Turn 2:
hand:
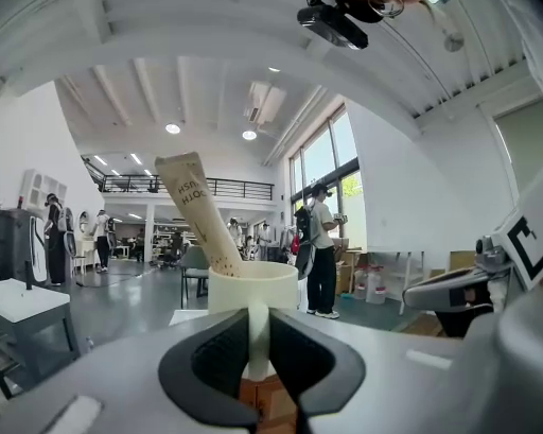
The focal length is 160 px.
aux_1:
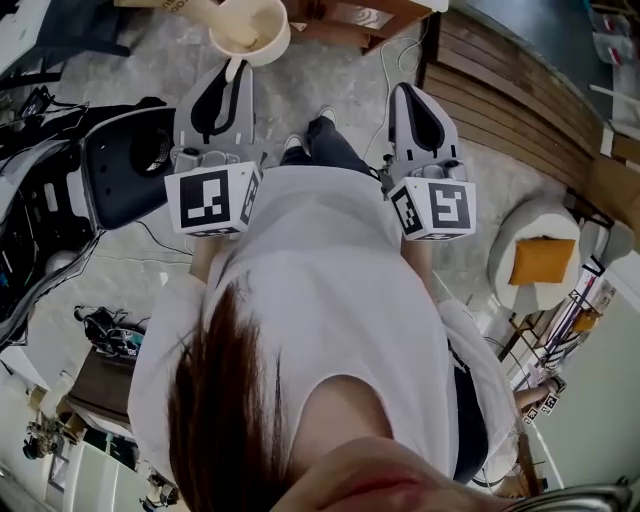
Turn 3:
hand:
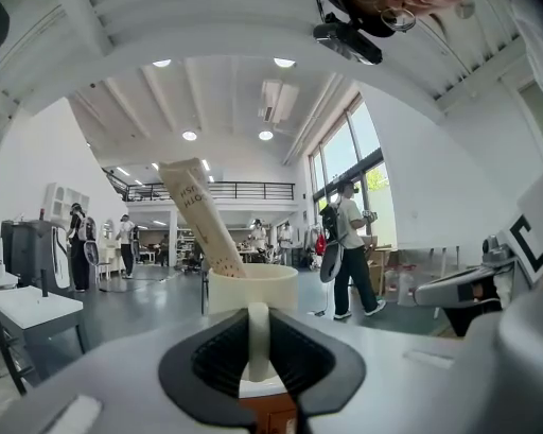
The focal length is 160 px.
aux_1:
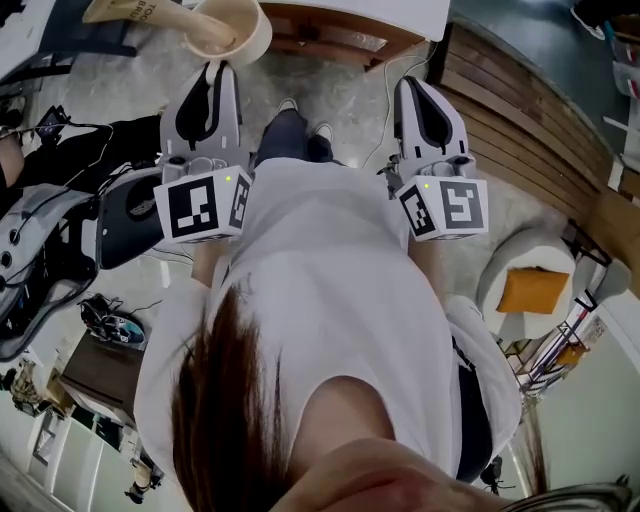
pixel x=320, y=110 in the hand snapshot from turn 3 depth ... 4.44 meters
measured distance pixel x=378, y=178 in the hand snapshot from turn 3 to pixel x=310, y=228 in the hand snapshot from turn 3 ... 2.62 meters
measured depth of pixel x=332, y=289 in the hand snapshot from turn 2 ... 1.71 meters
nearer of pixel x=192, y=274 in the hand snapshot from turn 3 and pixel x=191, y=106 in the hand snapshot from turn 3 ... Pixel x=192, y=274 in the hand snapshot from turn 3
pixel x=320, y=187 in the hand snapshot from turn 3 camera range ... 5.67 meters
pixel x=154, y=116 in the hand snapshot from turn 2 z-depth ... 5.10 meters
